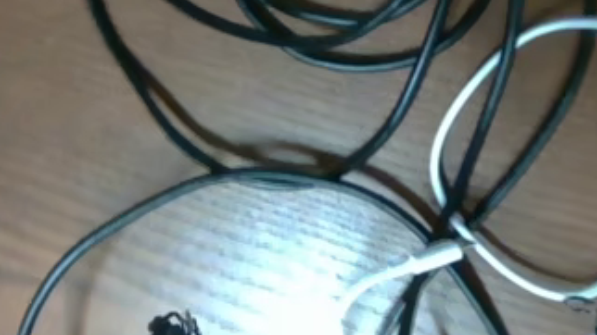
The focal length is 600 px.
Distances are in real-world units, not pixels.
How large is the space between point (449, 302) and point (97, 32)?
172 mm

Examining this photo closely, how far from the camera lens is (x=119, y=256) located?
0.258 m

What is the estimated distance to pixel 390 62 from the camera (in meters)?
0.214

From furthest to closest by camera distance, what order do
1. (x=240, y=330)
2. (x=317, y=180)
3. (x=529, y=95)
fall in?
(x=240, y=330) → (x=317, y=180) → (x=529, y=95)

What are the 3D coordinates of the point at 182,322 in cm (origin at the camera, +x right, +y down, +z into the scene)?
(-4.6, 6.4, 25.5)

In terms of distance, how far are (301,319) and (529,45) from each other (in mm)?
136

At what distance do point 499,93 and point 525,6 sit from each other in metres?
0.032

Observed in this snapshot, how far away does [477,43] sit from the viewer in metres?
0.208

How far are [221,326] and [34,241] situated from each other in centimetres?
8.7

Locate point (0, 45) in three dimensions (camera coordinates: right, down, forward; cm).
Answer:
(-11.7, -4.9, 25.7)

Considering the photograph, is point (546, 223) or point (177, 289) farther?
point (177, 289)

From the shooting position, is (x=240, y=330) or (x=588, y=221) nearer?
(x=588, y=221)

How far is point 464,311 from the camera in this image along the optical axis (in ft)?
0.734

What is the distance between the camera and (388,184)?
0.224 metres

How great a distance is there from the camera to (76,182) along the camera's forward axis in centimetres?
25.8

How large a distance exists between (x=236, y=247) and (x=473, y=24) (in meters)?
0.124

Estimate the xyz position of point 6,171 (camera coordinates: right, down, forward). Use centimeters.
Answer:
(-11.8, 0.1, 26.5)

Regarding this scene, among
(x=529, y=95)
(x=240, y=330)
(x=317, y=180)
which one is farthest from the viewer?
(x=240, y=330)

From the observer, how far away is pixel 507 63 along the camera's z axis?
20.2 cm

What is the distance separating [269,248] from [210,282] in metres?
0.029

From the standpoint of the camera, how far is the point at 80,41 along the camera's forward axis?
0.812ft

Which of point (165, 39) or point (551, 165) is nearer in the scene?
point (551, 165)

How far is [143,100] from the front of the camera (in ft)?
0.796
